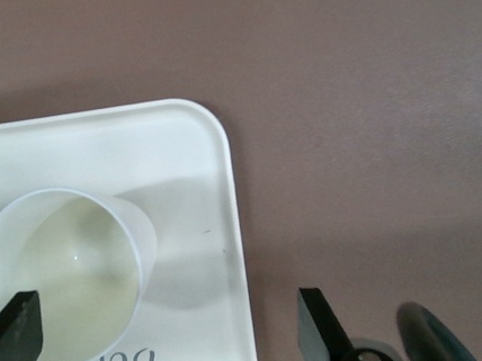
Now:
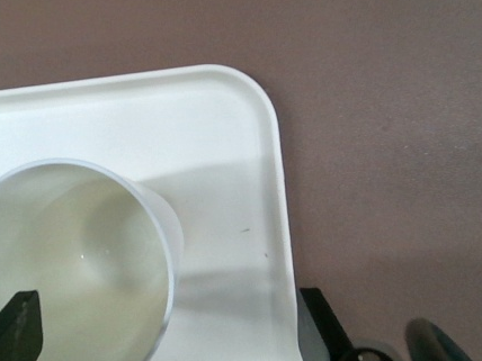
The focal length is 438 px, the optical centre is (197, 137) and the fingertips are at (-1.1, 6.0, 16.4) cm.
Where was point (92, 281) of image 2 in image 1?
[84, 277]
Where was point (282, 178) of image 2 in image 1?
[233, 188]
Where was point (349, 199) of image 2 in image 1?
[289, 203]
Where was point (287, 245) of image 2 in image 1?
[239, 242]
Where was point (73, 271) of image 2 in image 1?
[69, 269]
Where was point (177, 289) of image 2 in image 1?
[152, 280]
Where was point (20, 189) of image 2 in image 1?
[22, 210]
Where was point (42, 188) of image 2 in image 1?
[39, 207]
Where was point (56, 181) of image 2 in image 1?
[50, 200]
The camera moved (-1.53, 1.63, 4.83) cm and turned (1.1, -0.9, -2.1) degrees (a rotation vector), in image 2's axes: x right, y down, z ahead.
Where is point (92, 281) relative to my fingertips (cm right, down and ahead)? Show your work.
Same point in image 1: (84, 277)
Lens distortion: small
Without the rotation = (84, 277) rotated by (-1.1, 0.9, 2.1) degrees = (85, 282)
Parallax in x = 85 − 92 = -7 px, too small to triangulate
Estimated depth ≈ 20.7 cm
Right of the camera = (x − centre x) × depth / focal length = (92 − 197) × 20.7 / 438 = -5.0 cm
Down from the camera = (y − centre y) × depth / focal length = (281 − 137) × 20.7 / 438 = 6.8 cm
Offset = (right, down, depth) − fingertips = (-5.0, 6.8, 20.7) − (-1.1, 6.0, 16.4) = (-3.9, 0.8, 4.3) cm
Between the fingers? no
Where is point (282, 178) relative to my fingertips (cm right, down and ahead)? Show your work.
Same point in image 1: (233, 188)
Lens distortion: small
Without the rotation = (233, 188) rotated by (-1.1, 0.9, 2.1) degrees = (238, 198)
Parallax in x = 238 − 282 = -44 px
Pixels from centre = 238 − 197 = 41 px
Depth = (focal length × move right − pixels from centre × move ahead) / parallax = (438 × (-1.53) − 41 × 4.83) / (-44) = (-670.14 − 198.03) / (-44) = -868.17 / (-44) = 19.7 cm
Right of the camera = (x − centre x) × depth / focal length = (282 − 197) × 19.7 / 438 = 3.8 cm
Down from the camera = (y − centre y) × depth / focal length = (178 − 137) × 19.7 / 438 = 1.8 cm
Offset = (right, down, depth) − fingertips = (3.8, 1.8, 19.7) − (-1.1, 6.0, 16.4) = (4.9, -4.2, 3.3) cm
Between the fingers? no
